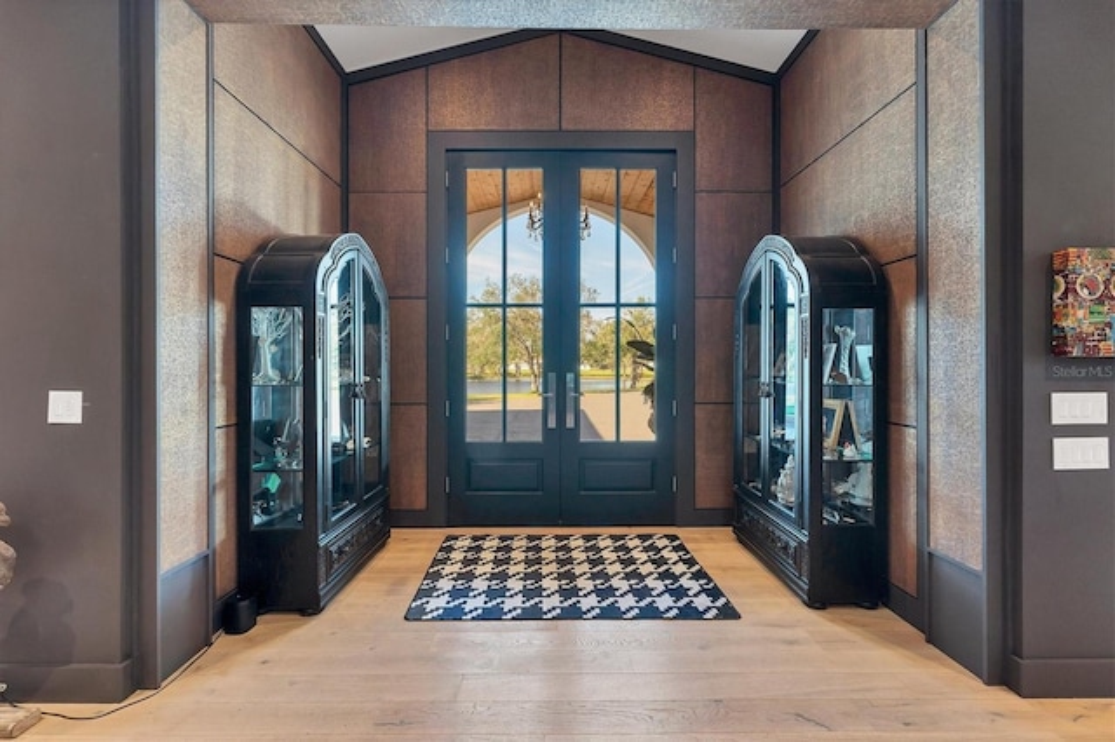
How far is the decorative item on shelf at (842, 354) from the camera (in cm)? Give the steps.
Edge pixels: (846, 325), (842, 383)
Physical size ≈ 32.3 cm
Apparent size = √((846 − 842)² + (383 − 325)²) = 58 px
Focal length ≈ 630 px
Depth = focal length × physical size ÷ apparent size = 630 × 32.3 ÷ 58 = 350.8 cm
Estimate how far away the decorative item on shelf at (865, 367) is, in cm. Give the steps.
Edge pixels: (863, 344), (866, 384)
Physical size ≈ 22.1 cm
Apparent size = √((866 − 863)² + (384 − 344)²) = 40 px
Depth = focal length × physical size ÷ apparent size = 630 × 22.1 ÷ 40 = 348.1 cm
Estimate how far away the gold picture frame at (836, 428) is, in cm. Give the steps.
Edge pixels: (834, 398), (834, 456)
Physical size ≈ 32.2 cm
Apparent size = 456 − 398 = 58 px
Depth = focal length × physical size ÷ apparent size = 630 × 32.2 ÷ 58 = 349.8 cm
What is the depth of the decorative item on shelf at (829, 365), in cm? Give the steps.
Edge pixels: (830, 342), (825, 384)
Physical size ≈ 23.3 cm
Apparent size = √((830 − 825)² + (384 − 342)²) = 42 px
Depth = focal length × physical size ÷ apparent size = 630 × 23.3 ÷ 42 = 349.5 cm
